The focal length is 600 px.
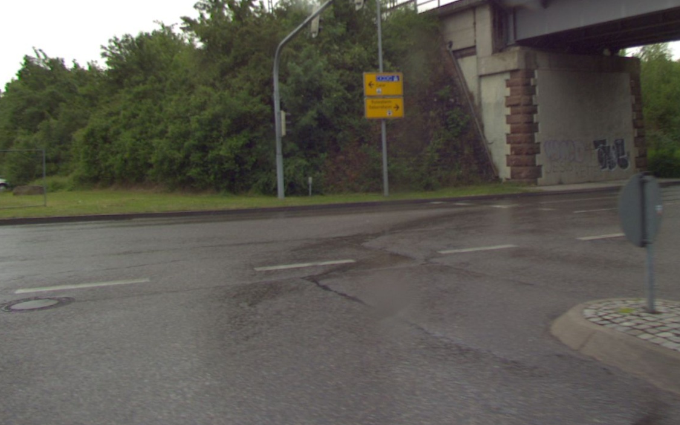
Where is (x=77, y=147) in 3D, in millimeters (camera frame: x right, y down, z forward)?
(-14526, -3513, 33946)

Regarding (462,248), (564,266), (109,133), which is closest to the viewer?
(564,266)

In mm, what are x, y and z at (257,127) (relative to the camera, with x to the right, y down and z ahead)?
(-3342, -3374, 24557)

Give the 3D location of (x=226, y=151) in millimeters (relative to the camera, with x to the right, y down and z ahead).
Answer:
(-4370, -2321, 23446)

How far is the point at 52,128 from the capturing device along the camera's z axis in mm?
37518

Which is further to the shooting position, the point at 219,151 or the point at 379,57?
the point at 379,57

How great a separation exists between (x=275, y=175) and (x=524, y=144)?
11.3m

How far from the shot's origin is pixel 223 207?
21115 millimetres

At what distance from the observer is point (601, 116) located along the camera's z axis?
1147 inches

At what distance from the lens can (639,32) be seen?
2688 cm

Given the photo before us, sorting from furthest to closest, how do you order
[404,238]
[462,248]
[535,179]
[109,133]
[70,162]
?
[70,162], [109,133], [535,179], [404,238], [462,248]

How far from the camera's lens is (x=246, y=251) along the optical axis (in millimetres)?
10839

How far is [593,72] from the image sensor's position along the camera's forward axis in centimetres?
2885

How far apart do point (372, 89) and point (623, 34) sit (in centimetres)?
1185

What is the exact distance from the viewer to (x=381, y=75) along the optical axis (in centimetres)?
2771

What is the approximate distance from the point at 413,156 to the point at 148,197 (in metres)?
11.7

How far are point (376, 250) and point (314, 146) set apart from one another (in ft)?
50.3

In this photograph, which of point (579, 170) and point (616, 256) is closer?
point (616, 256)

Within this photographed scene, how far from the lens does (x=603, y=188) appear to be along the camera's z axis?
27010 millimetres

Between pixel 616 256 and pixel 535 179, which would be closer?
pixel 616 256

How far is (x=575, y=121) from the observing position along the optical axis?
92.5ft

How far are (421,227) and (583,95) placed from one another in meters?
18.1

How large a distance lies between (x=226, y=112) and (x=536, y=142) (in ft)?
45.2
